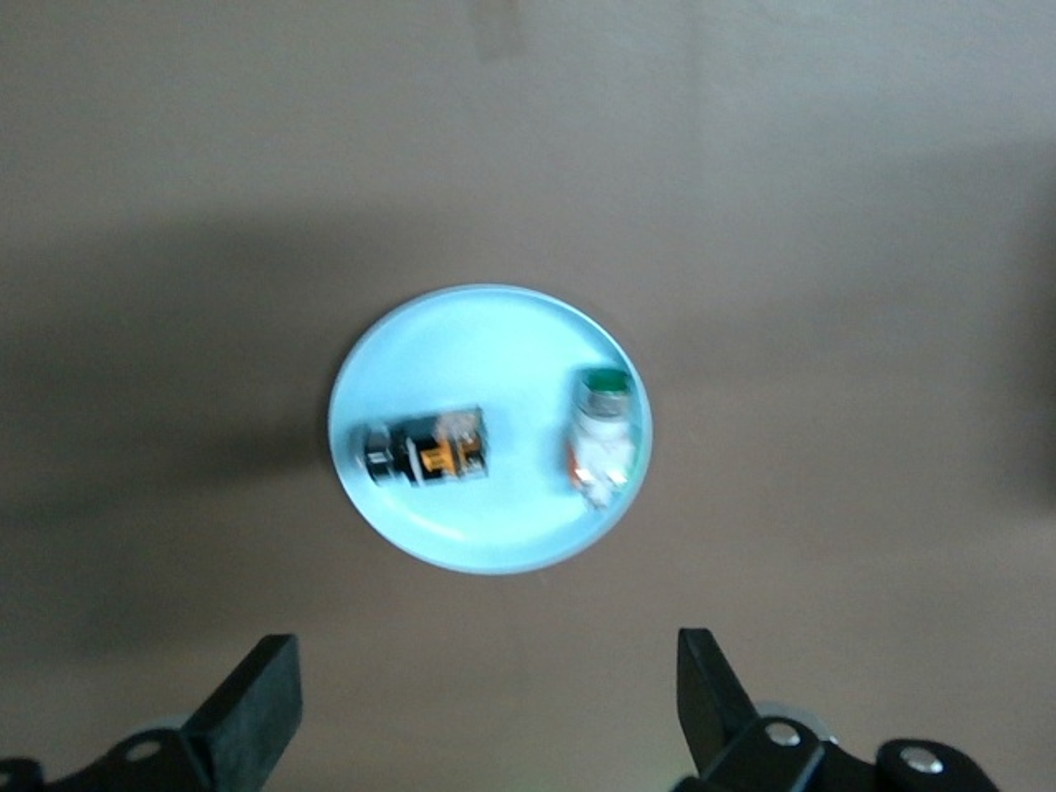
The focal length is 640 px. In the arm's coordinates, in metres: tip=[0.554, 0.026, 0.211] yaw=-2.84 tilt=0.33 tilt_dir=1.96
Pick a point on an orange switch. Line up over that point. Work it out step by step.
Orange switch: at (429, 449)
Where the gripper would land: (502, 353)
Error right in the image ≈ -0.042 m
Error up in the image ≈ -0.044 m
Image right, in the arm's axes = (cos(yaw), sin(yaw)) = (cos(-2.84), sin(-2.84)) = (-0.955, -0.297)
Image up, in the arm's axes = (-sin(yaw), cos(yaw)) = (0.297, -0.955)
Move = error right × image right + error up × image up = -0.042 × (-0.955, -0.297) + (-0.044) × (0.297, -0.955) = (0.027, 0.054) m
Goal = tip + move = (0.554, 0.026) + (0.027, 0.054) = (0.581, 0.080) m
Distance to move = √(0.027² + 0.054²) = 0.060 m
Lined up before moving (within 0.02 m)? 0.060 ≥ 0.02, so no
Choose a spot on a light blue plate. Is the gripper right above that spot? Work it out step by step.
Light blue plate: at (480, 337)
Where the gripper would land: (502, 353)
Error right in the image ≈ -0.012 m
Error up in the image ≈ 0.010 m
Image right, in the arm's axes = (cos(yaw), sin(yaw)) = (cos(-2.84), sin(-2.84)) = (-0.955, -0.297)
Image up, in the arm's axes = (-sin(yaw), cos(yaw)) = (0.297, -0.955)
Move = error right × image right + error up × image up = -0.012 × (-0.955, -0.297) + 0.010 × (0.297, -0.955) = (0.014, -0.006) m
Goal = tip + move = (0.554, 0.026) + (0.014, -0.006) = (0.568, 0.020) m
Distance to move = √(0.014² + (-0.006)²) = 0.015 m
Lined up (within 0.02 m)? 0.015 < 0.02, so yes
